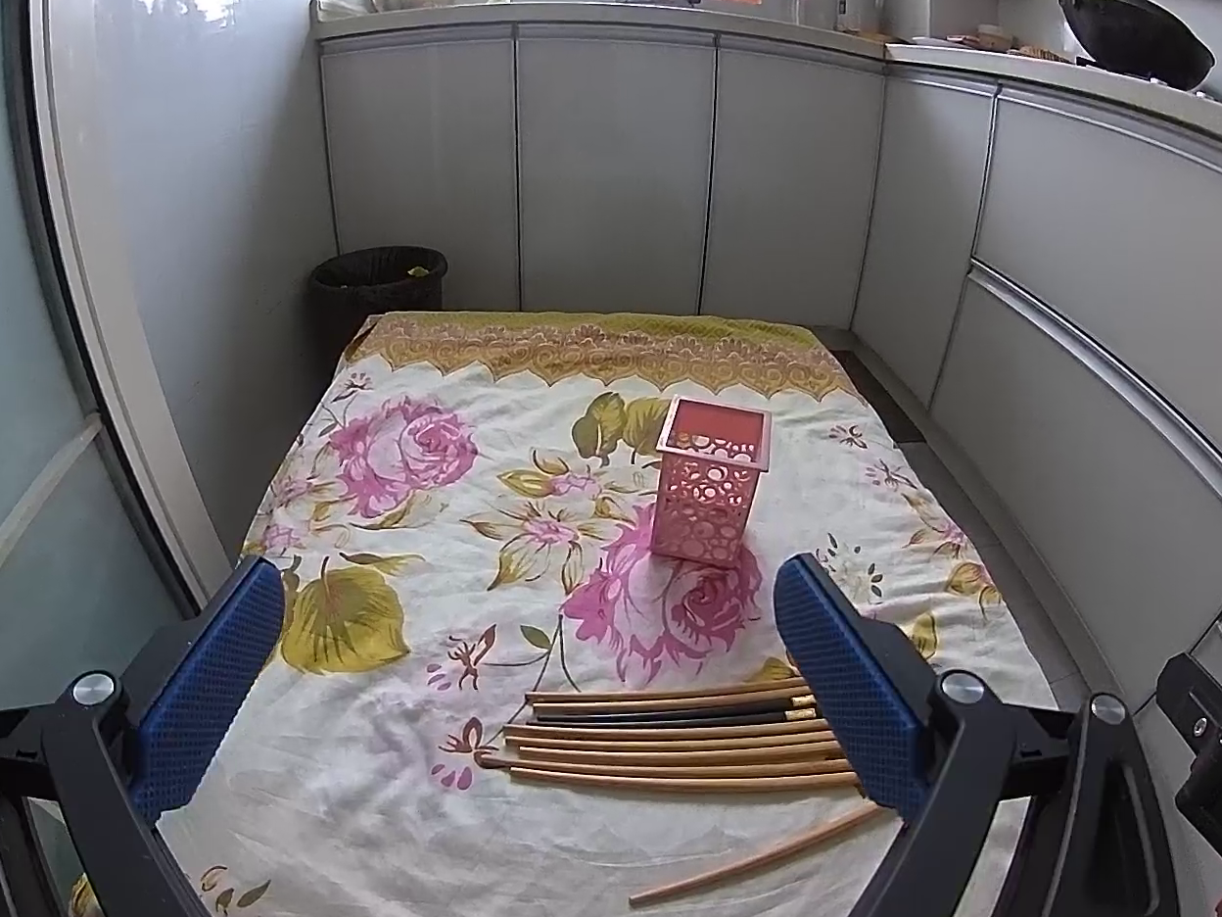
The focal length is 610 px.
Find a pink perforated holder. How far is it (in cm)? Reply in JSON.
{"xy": [711, 480], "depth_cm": 39.9}
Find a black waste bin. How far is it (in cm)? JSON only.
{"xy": [377, 289], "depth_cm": 97.7}
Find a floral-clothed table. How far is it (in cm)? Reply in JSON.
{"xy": [434, 852], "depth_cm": 24.7}
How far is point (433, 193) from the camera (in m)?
1.195
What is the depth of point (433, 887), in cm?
22.9
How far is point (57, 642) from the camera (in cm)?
31.1
